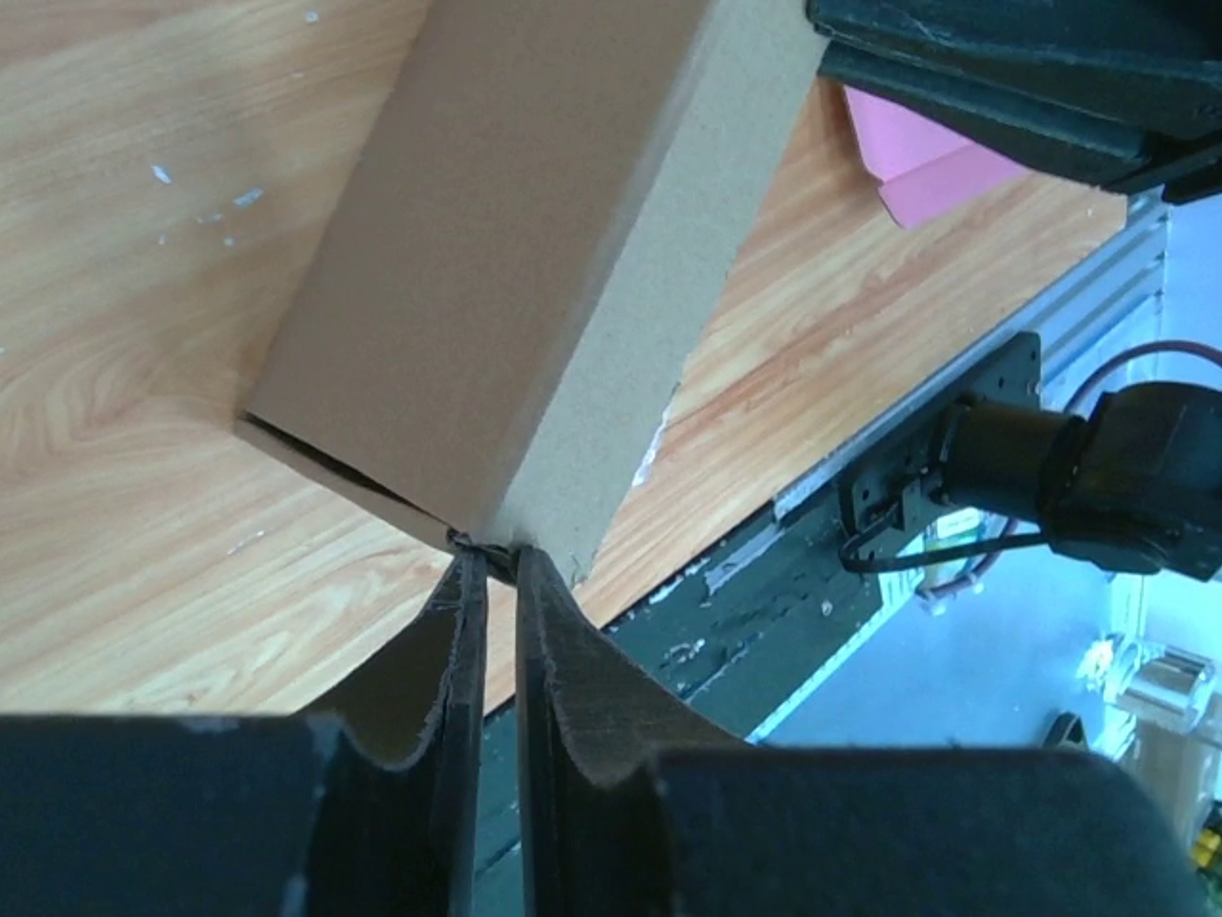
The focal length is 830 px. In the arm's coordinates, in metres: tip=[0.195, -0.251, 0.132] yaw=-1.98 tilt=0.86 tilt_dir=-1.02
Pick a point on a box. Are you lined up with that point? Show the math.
Box: pixel (545, 214)
Spot straight below the gripper: (444, 534)
Offset right in the picture ≈ 0.027 m
Offset up in the picture ≈ 0.063 m
Picture right, in the arm's axes = (cos(yaw), sin(yaw)) = (cos(-1.98), sin(-1.98)) = (-0.398, -0.917)
Picture up, in the arm's axes = (-sin(yaw), cos(yaw)) = (0.917, -0.398)
Move = offset right · picture right + offset up · picture up = 0.027 · (-0.398, -0.917) + 0.063 · (0.917, -0.398) = (0.047, -0.050) m
New position = tip + move = (0.195, -0.251) + (0.047, -0.050) = (0.242, -0.301) m
Distance to move = √(0.047² + (-0.050)²) = 0.069 m
Lined up (within 0.02 m)? 0.069 ≥ 0.02, so no
